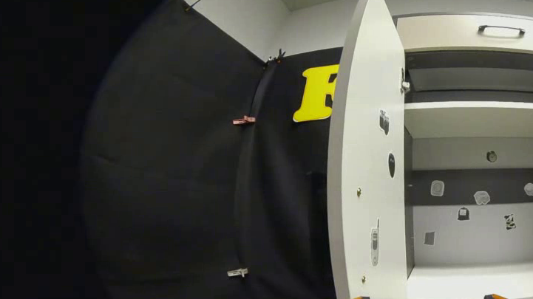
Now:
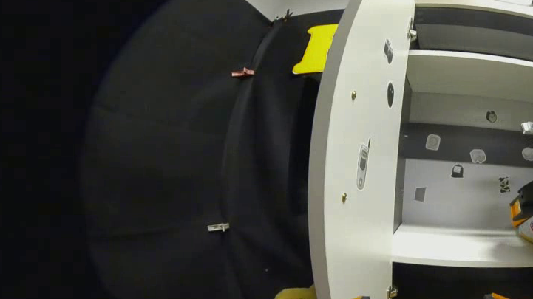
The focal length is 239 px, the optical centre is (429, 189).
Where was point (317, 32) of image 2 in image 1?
[312, 75]
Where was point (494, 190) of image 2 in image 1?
[500, 228]
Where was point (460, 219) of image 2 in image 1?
[469, 258]
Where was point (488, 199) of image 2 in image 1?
[495, 237]
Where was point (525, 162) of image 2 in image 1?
[528, 198]
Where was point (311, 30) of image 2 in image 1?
[306, 73]
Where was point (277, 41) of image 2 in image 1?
[274, 85]
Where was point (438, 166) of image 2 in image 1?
[444, 210]
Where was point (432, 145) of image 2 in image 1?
[437, 191]
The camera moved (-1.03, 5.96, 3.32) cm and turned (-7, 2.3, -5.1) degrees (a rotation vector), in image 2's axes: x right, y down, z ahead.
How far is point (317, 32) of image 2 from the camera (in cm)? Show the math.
Same point in image 1: (312, 75)
Lens distortion: too large to triangulate
Depth ≈ 77.1 cm
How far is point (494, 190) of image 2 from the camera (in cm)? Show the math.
Same point in image 1: (500, 228)
Lens distortion: too large to triangulate
Depth ≈ 68.1 cm
